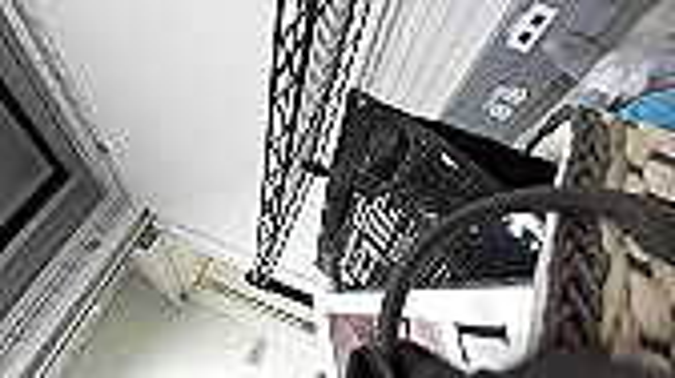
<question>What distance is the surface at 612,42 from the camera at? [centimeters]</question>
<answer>44.0 centimeters.</answer>
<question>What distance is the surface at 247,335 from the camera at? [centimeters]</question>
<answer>255.7 centimeters.</answer>
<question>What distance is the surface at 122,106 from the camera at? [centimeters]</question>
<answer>102.6 centimeters.</answer>
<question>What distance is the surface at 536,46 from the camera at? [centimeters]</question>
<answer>48.3 centimeters.</answer>
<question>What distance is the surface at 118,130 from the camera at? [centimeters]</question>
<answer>114.4 centimeters.</answer>
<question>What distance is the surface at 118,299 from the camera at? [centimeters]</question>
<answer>255.9 centimeters.</answer>
